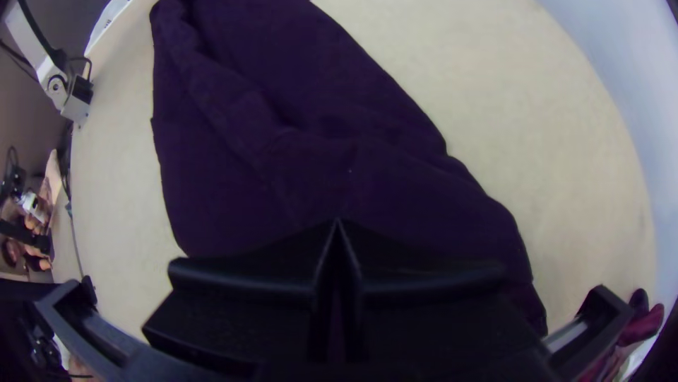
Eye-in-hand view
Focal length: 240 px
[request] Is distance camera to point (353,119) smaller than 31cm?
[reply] yep
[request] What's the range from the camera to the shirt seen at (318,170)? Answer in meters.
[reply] 0.14m
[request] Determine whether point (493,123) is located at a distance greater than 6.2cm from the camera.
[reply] yep
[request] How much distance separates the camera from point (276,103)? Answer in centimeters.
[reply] 16cm
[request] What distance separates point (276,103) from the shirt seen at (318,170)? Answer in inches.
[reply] 2in
